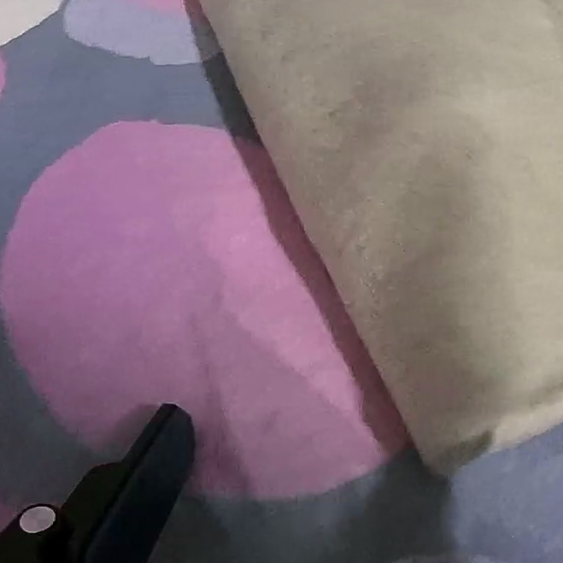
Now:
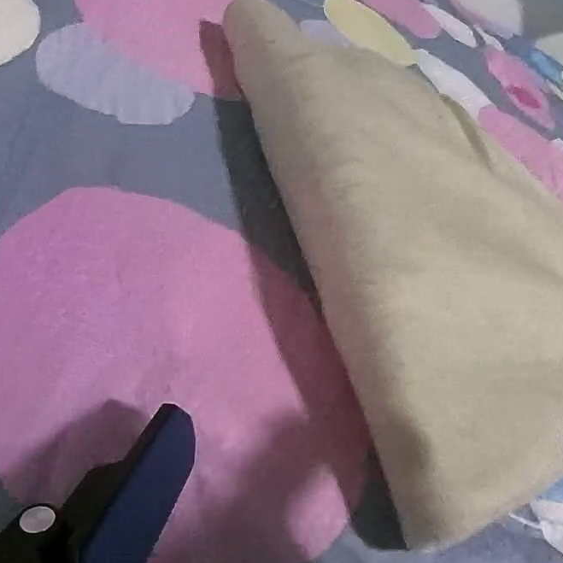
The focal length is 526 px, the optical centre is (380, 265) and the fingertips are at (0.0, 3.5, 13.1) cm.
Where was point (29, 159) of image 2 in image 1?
[65, 105]
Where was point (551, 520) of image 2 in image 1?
out of view
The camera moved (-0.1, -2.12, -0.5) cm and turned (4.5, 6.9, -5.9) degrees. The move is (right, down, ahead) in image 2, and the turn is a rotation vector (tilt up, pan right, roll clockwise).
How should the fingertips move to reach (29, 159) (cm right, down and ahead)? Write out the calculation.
Match in image 1: (65, 105)
Lens distortion: too large to triangulate
Estimated depth ~ 16.1 cm
Right of the camera ~ -13.1 cm
Down from the camera ~ -4.0 cm
From the fingertips = (right, down, depth) - fingertips = (-13.1, -4.0, 16.1) - (0.0, 3.5, 13.1) = (-13.1, -7.5, 3.0) cm
Is that point where the fingertips would close? no
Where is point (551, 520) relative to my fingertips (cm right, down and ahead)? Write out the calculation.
Match in image 1: out of view, so can't triangulate
Estimated depth ~ 18.4 cm
Right of the camera ~ 6.8 cm
Down from the camera ~ 10.2 cm
From the fingertips = (right, down, depth) - fingertips = (6.8, 10.2, 18.4) - (0.0, 3.5, 13.1) = (6.8, 6.7, 5.3) cm
Is that point where the fingertips would close? no
